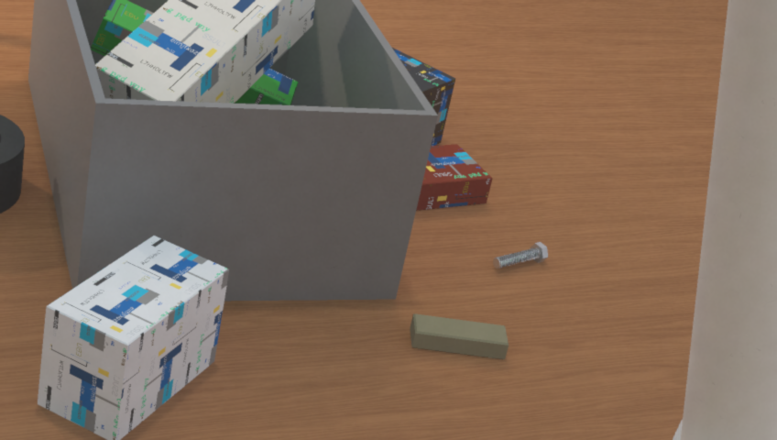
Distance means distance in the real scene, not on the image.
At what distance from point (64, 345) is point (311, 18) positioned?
444 millimetres

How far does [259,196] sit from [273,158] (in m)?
0.034

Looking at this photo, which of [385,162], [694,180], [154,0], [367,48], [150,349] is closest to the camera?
[150,349]

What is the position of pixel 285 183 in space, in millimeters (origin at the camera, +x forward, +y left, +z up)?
(1127, 78, 27)

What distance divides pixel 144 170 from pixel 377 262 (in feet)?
0.700

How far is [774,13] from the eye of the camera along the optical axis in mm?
701

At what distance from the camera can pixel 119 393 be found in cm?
97.5

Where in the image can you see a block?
(458, 336)

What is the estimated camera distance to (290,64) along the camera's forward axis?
58.56 inches

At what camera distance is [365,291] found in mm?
1204

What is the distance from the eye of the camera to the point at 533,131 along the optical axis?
1.550 m

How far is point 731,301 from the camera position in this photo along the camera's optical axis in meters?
0.769

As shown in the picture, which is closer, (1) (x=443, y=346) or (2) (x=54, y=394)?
(2) (x=54, y=394)

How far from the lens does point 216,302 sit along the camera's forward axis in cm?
105.9

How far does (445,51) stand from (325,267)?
57.1cm

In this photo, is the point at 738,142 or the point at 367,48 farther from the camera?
the point at 367,48

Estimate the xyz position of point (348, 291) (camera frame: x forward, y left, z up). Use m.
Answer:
(1.199, 0.032, -0.057)

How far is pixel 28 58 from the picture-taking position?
4.834ft
